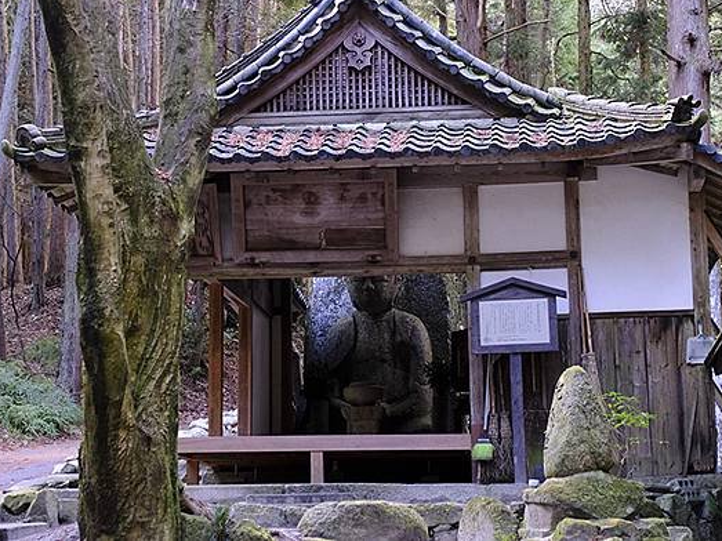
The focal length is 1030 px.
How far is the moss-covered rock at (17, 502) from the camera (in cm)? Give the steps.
Endpoints: (1, 503), (35, 499)
Physical span: about 30.8 cm
Span in pixels = sqrt((35 - 1)^2 + (503 - 499)^2) = 34 px
Depth = focal length * physical span / span in pixels = 1030 * 30.8 / 34 = 933.1 cm
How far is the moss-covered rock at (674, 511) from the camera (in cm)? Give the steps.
Endpoints: (664, 493), (690, 526)
Physical span: about 36.2 cm
Span in pixels = sqrt((690 - 664)^2 + (526 - 493)^2) = 42 px
Depth = focal length * physical span / span in pixels = 1030 * 36.2 / 42 = 887.8 cm
